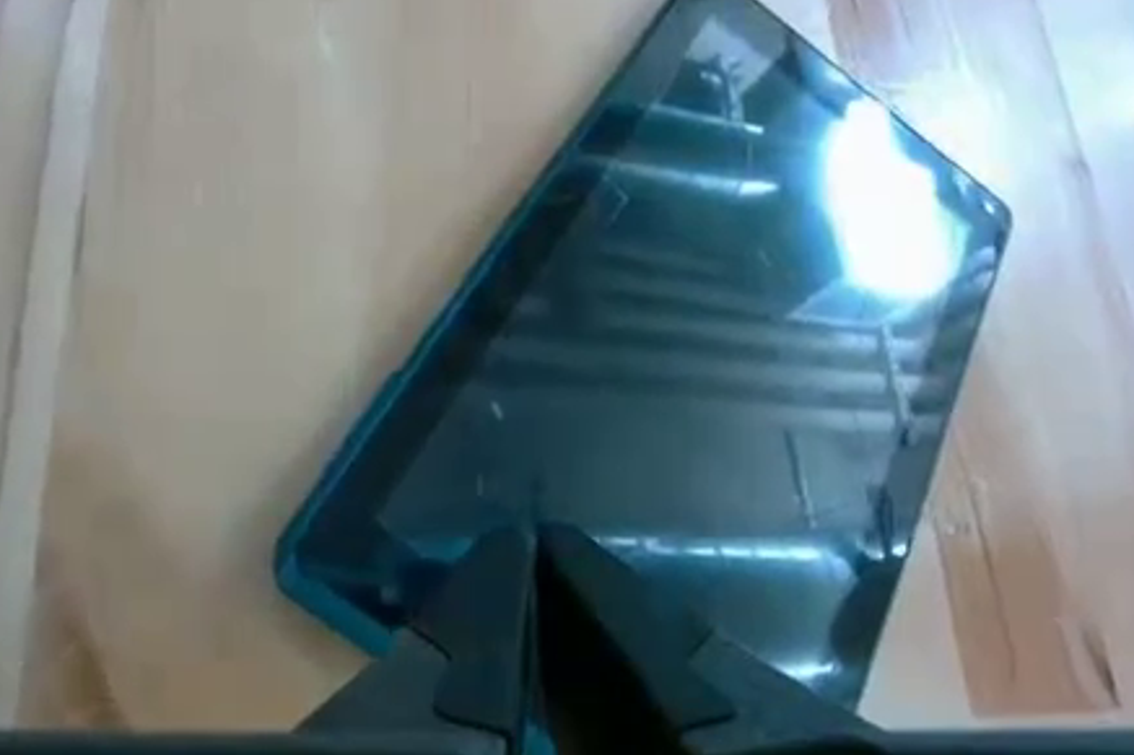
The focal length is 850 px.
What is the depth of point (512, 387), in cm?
16.6
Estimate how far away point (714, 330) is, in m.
0.188
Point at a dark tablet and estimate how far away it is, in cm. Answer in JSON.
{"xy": [673, 387], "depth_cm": 18.0}
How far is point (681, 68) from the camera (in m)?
0.207
